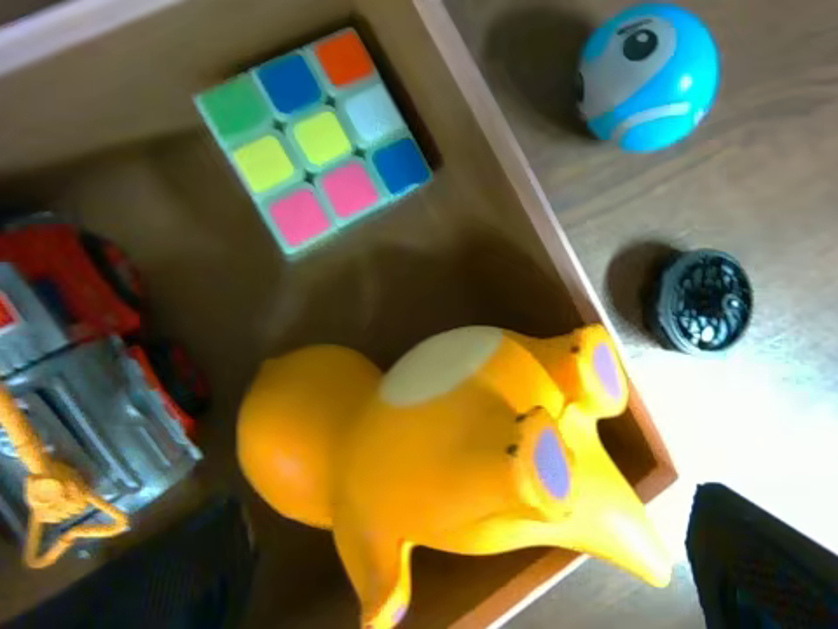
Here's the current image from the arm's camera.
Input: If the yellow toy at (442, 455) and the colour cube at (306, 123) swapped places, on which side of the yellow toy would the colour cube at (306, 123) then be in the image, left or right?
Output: right
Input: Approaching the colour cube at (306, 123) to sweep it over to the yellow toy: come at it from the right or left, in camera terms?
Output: left
